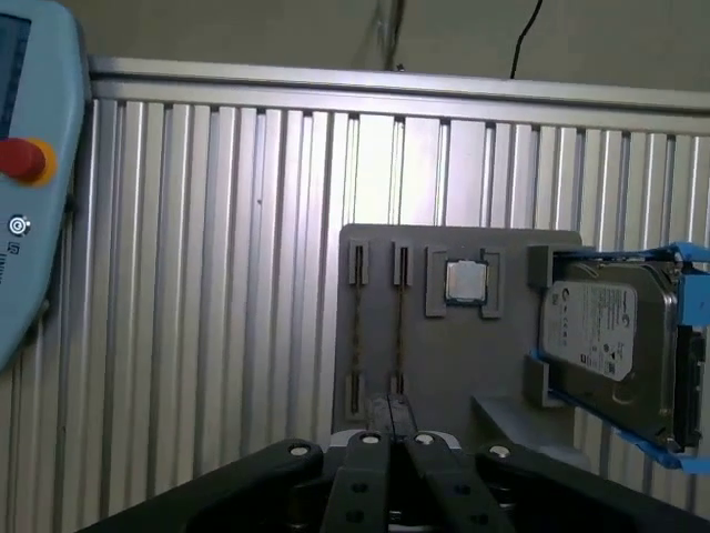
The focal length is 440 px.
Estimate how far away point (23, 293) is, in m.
0.336
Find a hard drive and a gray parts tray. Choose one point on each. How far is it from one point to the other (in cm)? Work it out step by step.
Hard drive: pixel (619, 352), depth ≈ 26.5 cm
Gray parts tray: pixel (459, 349), depth ≈ 37.1 cm
Gap across the image ≈ 7.4 cm
Depth gap = 37.1 − 26.5 = 10.6 cm
Distance = √(gap across the image² + depth gap²) = √(7.4² + 10.6²) = 12.9 cm
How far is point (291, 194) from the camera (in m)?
0.374
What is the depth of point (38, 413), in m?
0.377
